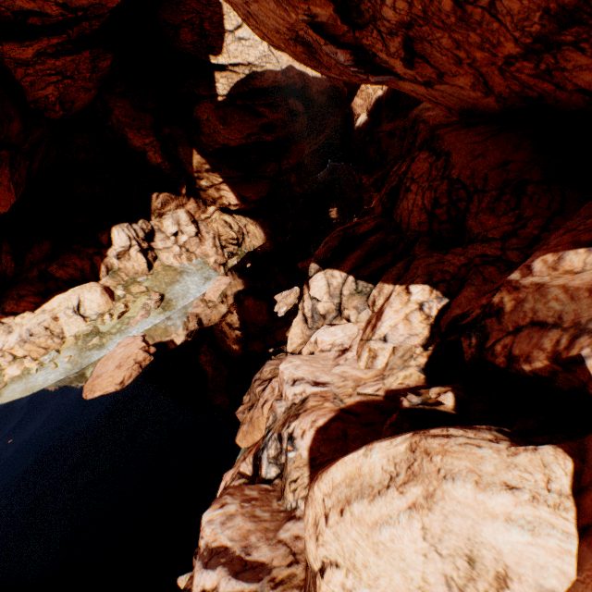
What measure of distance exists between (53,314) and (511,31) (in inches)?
1109

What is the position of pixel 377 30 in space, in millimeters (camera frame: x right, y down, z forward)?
(2467, -7988, 8922)

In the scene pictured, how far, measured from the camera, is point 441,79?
9867 millimetres

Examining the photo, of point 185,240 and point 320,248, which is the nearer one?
point 320,248

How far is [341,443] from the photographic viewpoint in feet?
19.8

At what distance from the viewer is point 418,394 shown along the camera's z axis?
19.7ft

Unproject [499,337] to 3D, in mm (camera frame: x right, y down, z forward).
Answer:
(3445, 695, 5000)

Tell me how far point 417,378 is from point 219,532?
5.38 metres

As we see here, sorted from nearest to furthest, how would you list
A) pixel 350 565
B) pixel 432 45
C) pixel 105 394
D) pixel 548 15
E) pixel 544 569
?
pixel 544 569, pixel 350 565, pixel 548 15, pixel 432 45, pixel 105 394

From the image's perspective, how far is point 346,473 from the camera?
3404 millimetres

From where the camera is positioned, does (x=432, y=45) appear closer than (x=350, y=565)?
No

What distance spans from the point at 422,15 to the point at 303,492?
10.9 m

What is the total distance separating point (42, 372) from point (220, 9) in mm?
30871

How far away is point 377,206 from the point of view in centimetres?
1336

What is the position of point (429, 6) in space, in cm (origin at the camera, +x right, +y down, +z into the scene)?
(298, -646, 659)

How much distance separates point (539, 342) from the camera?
3938 mm

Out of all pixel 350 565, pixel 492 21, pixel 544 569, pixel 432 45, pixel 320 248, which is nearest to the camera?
pixel 544 569

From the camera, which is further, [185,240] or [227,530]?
[185,240]

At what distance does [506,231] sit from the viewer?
25.1 feet

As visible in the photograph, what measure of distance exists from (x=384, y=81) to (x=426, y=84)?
4.61m

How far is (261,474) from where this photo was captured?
7289mm

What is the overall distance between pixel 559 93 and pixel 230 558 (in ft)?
40.3

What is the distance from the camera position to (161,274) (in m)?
26.4
